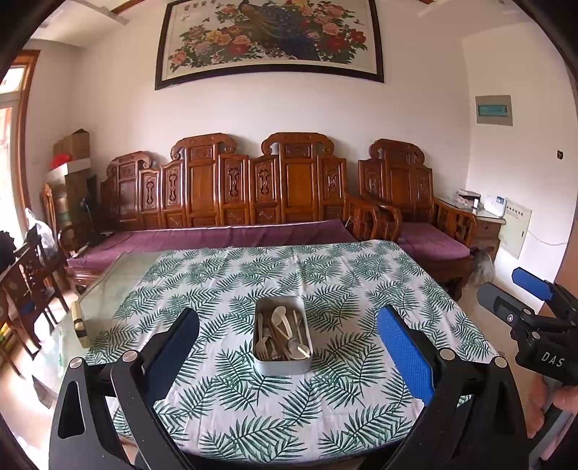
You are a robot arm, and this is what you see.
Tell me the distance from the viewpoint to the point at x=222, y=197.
Close to 1514 mm.
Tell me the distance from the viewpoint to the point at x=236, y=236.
Close to 1350 mm.
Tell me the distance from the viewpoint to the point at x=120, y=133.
Close to 1310 mm.
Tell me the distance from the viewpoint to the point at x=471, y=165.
Close to 1528 mm.
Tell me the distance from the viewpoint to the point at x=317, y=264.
Close to 822 mm.
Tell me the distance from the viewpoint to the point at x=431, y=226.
Close to 1490 mm.
